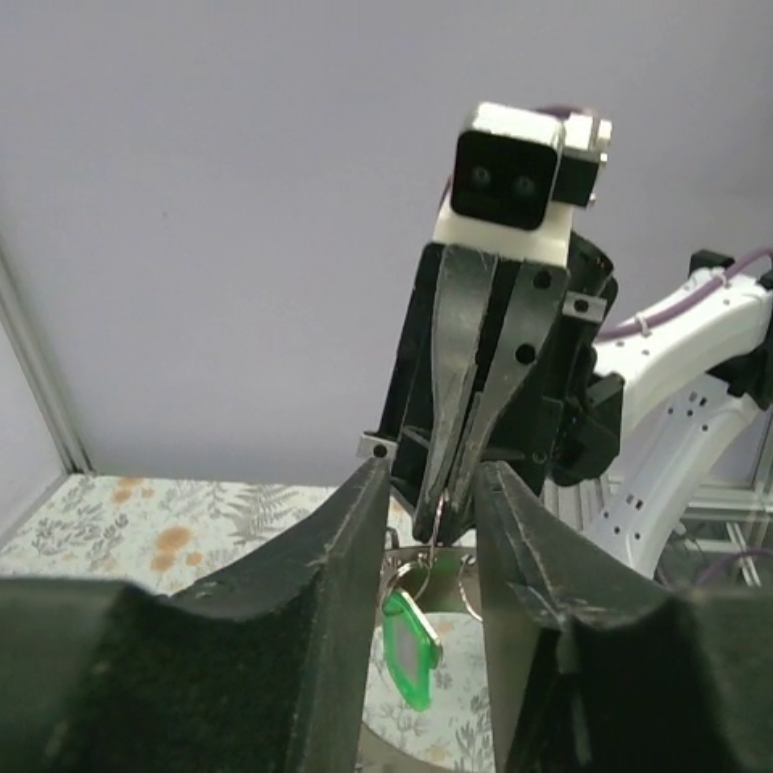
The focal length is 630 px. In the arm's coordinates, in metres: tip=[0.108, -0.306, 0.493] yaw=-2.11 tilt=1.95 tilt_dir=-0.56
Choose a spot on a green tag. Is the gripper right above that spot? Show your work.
Green tag: pixel (413, 651)
Going straight down, the gripper lands at: (435, 619)
Offset right in the image ≈ -0.006 m
Offset up in the image ≈ -0.001 m
Image right, in the arm's axes = (cos(yaw), sin(yaw)) = (cos(-2.11), sin(-2.11)) = (-0.513, -0.858)
Image up, in the arm's axes = (-sin(yaw), cos(yaw)) = (0.858, -0.513)
Move = offset right × image right + offset up × image up = -0.006 × (-0.513, -0.858) + (-0.001) × (0.858, -0.513) = (0.002, 0.006) m
Goal = tip + move = (0.108, -0.306) + (0.002, 0.006) = (0.110, -0.300) m
Distance to move = √(0.002² + 0.006²) = 0.006 m
Lined up (within 0.02 m)? 0.006 < 0.02, so yes
